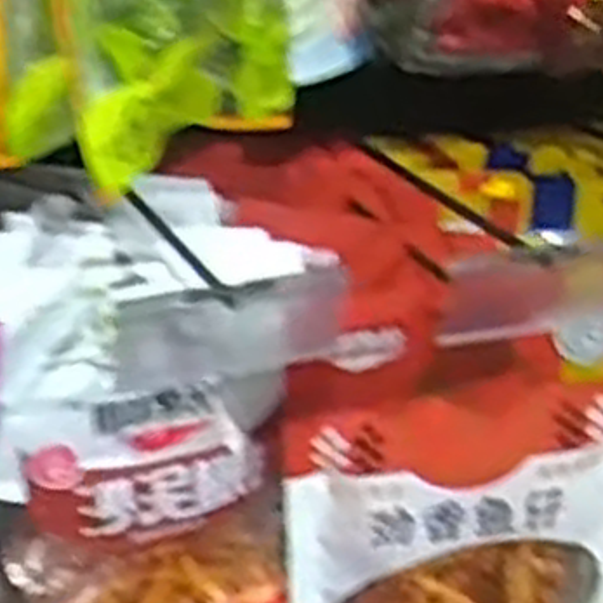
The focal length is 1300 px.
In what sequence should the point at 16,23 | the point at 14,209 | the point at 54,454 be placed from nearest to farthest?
the point at 16,23 → the point at 54,454 → the point at 14,209

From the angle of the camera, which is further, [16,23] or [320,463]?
[320,463]

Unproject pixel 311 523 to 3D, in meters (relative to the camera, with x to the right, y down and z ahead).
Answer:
(0.005, 0.114, 0.679)

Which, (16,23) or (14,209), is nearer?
(16,23)

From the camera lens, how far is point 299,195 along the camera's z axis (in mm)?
761

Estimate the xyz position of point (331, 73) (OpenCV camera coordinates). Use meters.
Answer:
(0.016, -0.126, 0.714)

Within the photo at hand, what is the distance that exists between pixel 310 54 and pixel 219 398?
193 millimetres

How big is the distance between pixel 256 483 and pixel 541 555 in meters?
0.17

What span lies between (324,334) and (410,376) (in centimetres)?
5.5

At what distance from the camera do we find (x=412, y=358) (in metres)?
0.63

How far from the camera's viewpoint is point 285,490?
67.3 centimetres

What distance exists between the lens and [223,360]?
629 mm

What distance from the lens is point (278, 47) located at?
1.982ft

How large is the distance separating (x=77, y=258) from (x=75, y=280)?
2.9 cm

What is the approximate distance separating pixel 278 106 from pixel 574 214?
0.27 meters

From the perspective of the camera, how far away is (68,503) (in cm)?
61.6

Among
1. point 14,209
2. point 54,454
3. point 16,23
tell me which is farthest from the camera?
point 14,209

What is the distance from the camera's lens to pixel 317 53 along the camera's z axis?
698mm

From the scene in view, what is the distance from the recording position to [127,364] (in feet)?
2.02

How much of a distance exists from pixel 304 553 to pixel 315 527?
0.055 feet

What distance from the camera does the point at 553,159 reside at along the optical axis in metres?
0.89

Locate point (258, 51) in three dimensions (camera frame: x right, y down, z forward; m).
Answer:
(-0.020, -0.116, 0.593)
